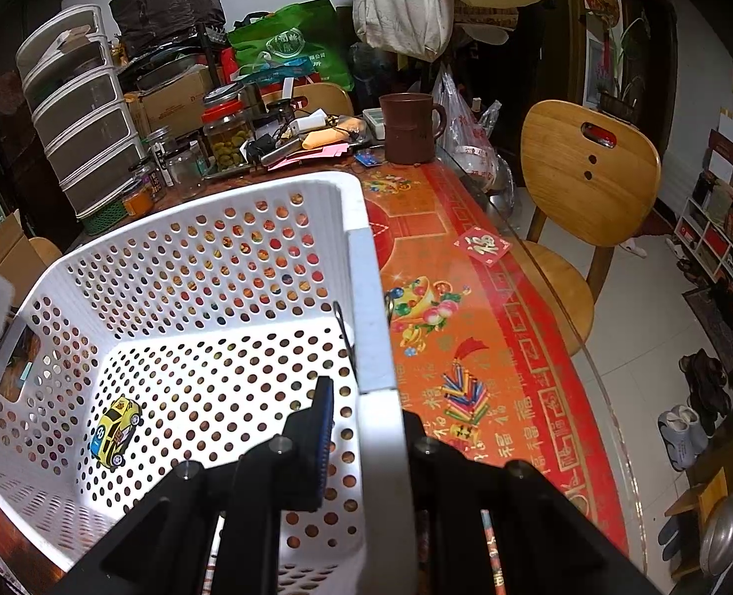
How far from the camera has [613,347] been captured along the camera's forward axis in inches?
36.40

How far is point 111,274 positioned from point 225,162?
0.424m

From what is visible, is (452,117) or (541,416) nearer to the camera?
(541,416)

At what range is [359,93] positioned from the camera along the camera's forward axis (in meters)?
0.941

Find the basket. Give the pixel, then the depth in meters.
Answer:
(371, 313), 0.093 meters

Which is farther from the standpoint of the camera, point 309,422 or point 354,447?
point 354,447

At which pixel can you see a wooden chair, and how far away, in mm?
[589,178], 606 mm

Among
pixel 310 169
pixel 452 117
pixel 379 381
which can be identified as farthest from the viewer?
pixel 452 117

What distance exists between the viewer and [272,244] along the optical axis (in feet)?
0.666

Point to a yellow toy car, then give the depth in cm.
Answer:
(116, 431), 16.9 cm

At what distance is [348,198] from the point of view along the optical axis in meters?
0.143

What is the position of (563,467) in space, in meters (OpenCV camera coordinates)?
(0.136, 0.113, 0.151)

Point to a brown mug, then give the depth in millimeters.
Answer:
(408,128), 439 millimeters

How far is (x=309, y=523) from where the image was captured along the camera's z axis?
13.9 cm

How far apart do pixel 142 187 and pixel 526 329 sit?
2.298 feet

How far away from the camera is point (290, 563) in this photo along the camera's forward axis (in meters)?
0.121

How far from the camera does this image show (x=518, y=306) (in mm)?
251

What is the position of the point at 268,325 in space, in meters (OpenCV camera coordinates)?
(-0.082, 0.023, 0.247)

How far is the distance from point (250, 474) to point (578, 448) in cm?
21.2

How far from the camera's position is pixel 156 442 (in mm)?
176

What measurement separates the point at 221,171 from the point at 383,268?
0.454 metres
